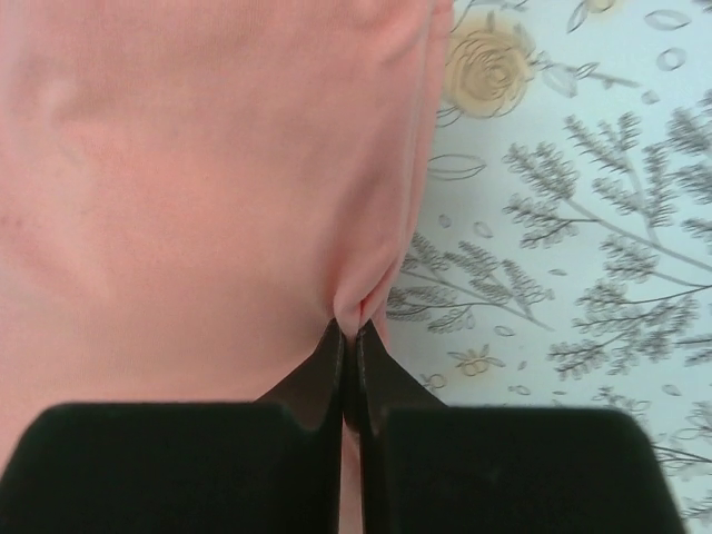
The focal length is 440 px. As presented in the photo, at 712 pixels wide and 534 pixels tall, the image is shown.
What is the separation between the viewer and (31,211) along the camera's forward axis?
0.148 meters

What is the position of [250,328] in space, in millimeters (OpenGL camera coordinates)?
(-36, -19, -150)

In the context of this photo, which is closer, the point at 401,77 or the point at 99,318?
the point at 401,77

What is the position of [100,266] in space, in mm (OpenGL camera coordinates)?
(-89, 2, -150)

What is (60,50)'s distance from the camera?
133 mm

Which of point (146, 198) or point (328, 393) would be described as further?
point (146, 198)

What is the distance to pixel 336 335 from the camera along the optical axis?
12.3cm

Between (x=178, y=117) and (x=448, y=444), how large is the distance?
138 mm

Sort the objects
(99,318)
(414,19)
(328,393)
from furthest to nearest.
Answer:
(99,318) > (414,19) > (328,393)

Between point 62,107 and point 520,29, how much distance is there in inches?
5.76

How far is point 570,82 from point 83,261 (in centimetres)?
17.1

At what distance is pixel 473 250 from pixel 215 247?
8.7 cm

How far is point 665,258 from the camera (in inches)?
5.61

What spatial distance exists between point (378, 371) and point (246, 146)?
8.5 centimetres

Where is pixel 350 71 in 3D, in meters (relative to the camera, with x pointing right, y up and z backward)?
(-0.002, 0.061, -0.133)

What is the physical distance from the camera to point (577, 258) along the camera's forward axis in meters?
0.146

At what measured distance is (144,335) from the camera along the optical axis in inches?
6.11

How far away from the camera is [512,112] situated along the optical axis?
140 millimetres

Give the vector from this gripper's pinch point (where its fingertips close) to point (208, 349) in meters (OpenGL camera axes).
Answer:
(-0.051, -0.008, -0.005)

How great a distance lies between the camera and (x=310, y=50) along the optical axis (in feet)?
0.435

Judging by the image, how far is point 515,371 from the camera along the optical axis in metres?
0.157

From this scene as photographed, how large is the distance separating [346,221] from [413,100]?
4.2cm

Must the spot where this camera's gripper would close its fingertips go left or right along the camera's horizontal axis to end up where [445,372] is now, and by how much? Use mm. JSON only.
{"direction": "right", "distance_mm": 34}

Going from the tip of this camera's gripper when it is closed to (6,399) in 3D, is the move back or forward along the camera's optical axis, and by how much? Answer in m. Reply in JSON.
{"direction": "forward", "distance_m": 0.024}

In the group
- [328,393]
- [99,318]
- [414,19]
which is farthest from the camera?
[99,318]

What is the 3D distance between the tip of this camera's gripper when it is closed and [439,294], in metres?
0.033

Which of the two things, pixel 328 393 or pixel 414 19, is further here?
pixel 414 19
